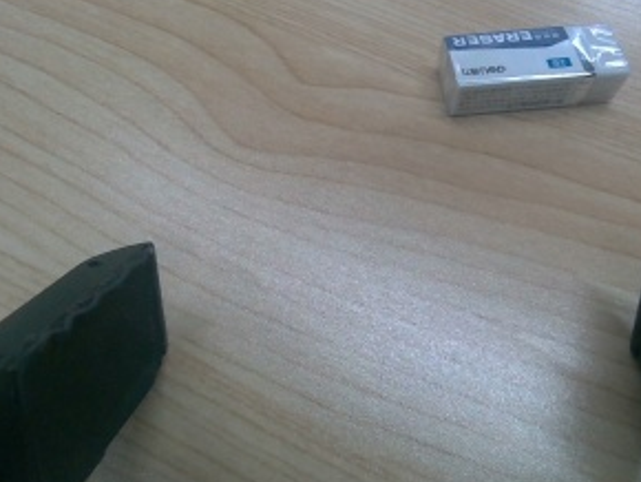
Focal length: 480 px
<question>In the real world, how long is the small white eraser located at [542, 67]? Roughly is fine.</question>
<answer>2 inches</answer>
<question>What is the distance between the camera and the small white eraser located at [542, 67]? Roughly is fine.</question>
<answer>4 inches</answer>
